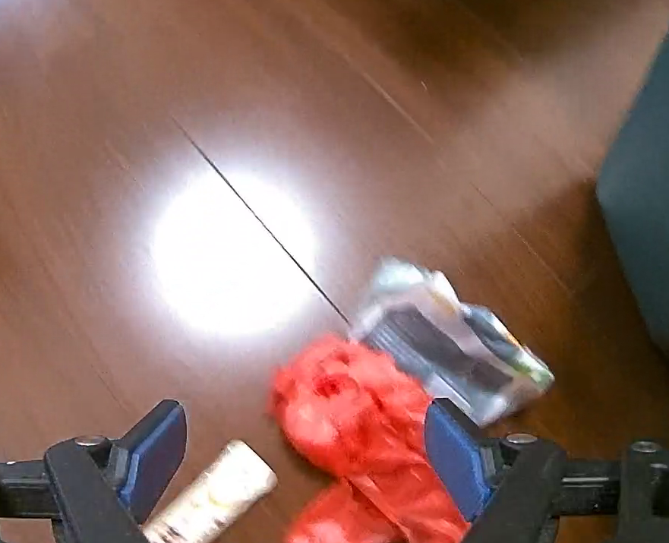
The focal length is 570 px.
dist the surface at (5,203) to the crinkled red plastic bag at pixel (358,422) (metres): 0.25
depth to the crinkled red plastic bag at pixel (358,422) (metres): 0.29
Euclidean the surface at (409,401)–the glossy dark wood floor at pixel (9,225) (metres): 0.25
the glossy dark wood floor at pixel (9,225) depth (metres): 0.31
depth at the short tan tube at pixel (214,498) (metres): 0.28
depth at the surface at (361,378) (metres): 0.30
